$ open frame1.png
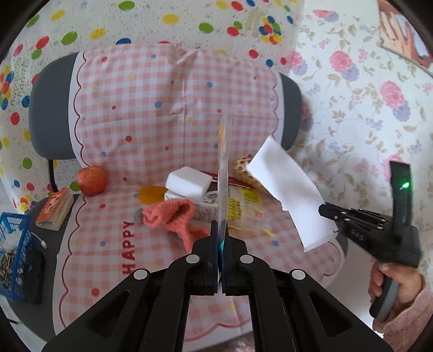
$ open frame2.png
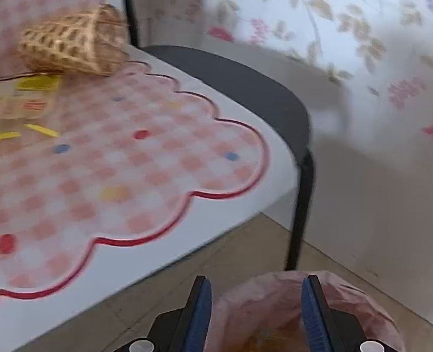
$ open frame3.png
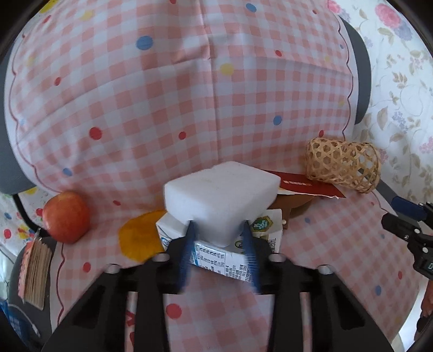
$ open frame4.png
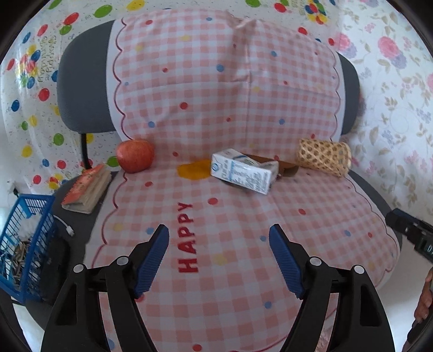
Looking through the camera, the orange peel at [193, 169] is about 0.318 m away.
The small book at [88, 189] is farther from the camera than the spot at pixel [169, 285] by 0.069 m.
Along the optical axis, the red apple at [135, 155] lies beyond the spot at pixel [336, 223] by 0.055 m.
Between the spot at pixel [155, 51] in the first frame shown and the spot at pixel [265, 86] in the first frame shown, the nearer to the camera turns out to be the spot at pixel [155, 51] in the first frame shown.
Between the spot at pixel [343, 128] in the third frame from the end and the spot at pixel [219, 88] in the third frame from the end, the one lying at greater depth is the spot at pixel [343, 128] in the third frame from the end.
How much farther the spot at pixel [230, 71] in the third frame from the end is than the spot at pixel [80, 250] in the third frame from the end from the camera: 0.198 m.
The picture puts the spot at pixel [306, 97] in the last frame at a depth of 0.317 m.
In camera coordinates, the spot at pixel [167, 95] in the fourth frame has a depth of 0.268 m.
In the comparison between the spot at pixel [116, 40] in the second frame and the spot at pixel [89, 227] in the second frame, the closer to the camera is the spot at pixel [89, 227] in the second frame.
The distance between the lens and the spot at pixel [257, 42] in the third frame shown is 0.133 m.
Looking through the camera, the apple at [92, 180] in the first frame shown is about 0.304 m away.
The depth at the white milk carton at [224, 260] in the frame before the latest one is 0.118 m.
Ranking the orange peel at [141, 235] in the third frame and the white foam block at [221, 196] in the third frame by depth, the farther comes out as the orange peel.
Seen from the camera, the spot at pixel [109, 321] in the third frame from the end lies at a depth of 0.600 m.
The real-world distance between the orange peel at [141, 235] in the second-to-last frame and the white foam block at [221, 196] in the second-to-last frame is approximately 0.117 m.
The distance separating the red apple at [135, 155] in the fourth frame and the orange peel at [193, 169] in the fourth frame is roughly 0.119 m.
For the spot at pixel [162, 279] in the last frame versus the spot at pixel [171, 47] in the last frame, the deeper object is the spot at pixel [171, 47] in the last frame.
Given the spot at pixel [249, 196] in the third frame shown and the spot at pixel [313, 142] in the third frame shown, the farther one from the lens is the spot at pixel [313, 142] in the third frame shown.
